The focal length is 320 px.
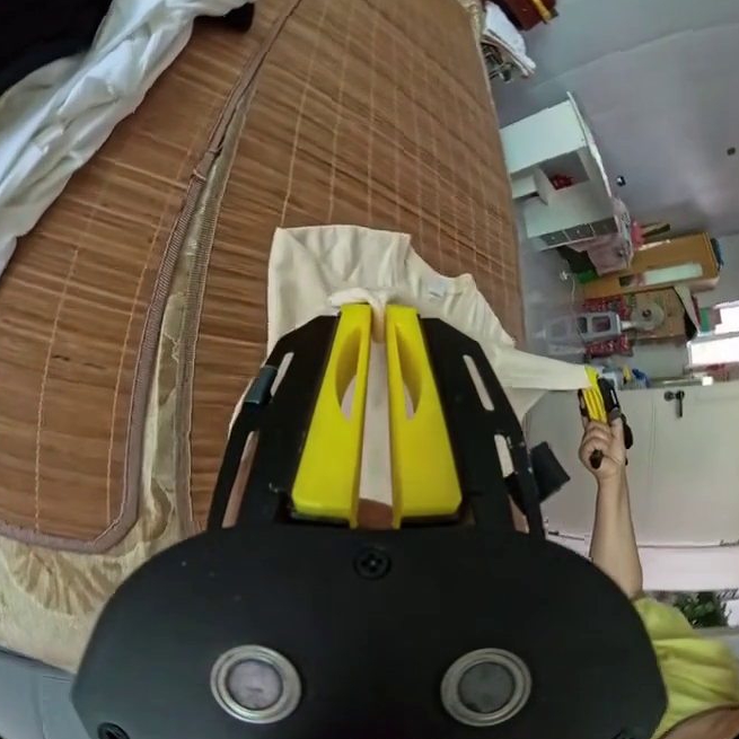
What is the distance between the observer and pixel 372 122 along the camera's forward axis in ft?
1.360

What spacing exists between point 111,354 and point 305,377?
0.742 ft

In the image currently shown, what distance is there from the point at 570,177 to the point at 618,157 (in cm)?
59.2

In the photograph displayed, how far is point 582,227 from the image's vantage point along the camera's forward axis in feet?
6.672

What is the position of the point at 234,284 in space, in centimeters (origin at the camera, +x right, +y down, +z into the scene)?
(-13.2, -7.8, 28.4)

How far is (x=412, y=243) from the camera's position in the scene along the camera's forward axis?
0.465 meters

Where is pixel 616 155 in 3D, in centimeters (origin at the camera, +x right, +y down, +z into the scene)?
(235.3, -188.1, 196.2)

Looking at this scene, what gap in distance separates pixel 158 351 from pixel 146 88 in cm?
26.2

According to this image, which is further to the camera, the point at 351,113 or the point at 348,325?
the point at 351,113

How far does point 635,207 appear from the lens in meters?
2.650

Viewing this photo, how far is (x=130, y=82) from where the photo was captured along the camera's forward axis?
155 mm

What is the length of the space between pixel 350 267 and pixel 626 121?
305.6 cm

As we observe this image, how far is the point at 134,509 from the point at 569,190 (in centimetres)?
300.8

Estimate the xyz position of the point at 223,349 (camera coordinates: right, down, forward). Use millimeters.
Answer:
(-135, -16, 278)

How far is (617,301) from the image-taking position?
3453 millimetres

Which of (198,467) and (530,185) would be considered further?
(530,185)

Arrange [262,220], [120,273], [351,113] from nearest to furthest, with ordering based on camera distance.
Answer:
[120,273] < [262,220] < [351,113]

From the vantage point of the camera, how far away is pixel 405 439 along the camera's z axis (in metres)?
0.077

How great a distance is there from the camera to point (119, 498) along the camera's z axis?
8.10 inches

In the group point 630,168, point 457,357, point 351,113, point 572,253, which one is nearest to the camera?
point 457,357

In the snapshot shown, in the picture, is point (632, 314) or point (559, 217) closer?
point (559, 217)

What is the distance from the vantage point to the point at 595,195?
1837 millimetres

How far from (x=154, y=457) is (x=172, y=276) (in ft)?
0.516
